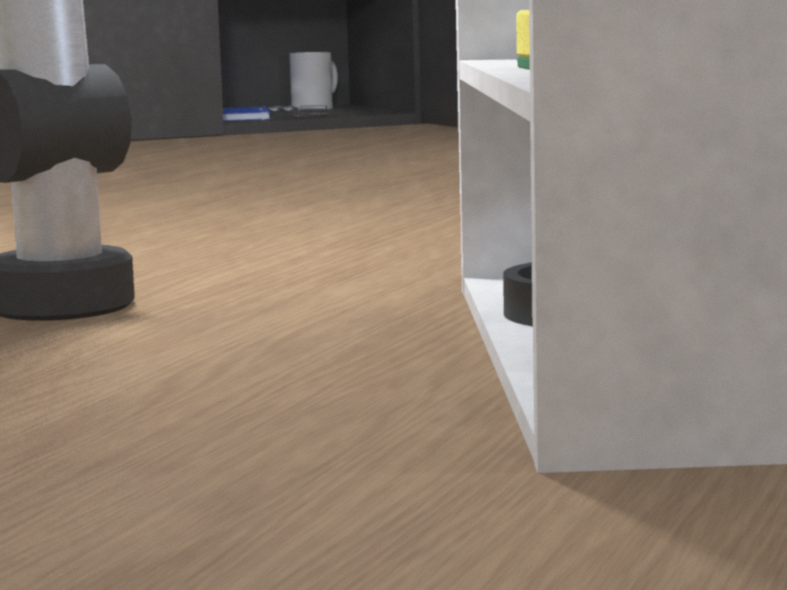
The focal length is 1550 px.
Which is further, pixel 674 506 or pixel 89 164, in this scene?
pixel 89 164

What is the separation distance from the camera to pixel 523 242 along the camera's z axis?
99.6 cm

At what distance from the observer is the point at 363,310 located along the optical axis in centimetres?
96.1

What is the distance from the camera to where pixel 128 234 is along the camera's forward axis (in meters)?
1.318

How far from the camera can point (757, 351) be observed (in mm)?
613

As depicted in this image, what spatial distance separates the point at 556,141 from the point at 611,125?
0.86 inches

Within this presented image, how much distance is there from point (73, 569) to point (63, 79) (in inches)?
19.31

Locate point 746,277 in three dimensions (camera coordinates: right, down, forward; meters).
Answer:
(0.139, -0.007, 0.607)

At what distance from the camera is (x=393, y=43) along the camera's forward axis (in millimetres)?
2503

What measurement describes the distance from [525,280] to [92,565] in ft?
1.239

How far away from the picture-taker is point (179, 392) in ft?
2.512

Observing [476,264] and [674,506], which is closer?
[674,506]

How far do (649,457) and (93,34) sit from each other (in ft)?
5.728

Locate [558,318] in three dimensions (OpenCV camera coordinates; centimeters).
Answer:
(6.5, 0.9, 60.8)

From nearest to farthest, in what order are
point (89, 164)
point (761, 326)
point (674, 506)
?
point (674, 506), point (761, 326), point (89, 164)

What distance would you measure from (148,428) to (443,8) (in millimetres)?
1725

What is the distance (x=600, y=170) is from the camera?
1.961 ft

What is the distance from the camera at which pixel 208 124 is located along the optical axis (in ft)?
7.570

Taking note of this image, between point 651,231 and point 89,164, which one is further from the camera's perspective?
point 89,164

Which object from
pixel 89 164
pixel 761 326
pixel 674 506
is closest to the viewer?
pixel 674 506

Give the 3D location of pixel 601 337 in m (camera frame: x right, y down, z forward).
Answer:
(0.082, 0.017, 0.610)

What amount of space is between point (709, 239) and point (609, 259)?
40 mm

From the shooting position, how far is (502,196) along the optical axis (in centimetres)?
99.0
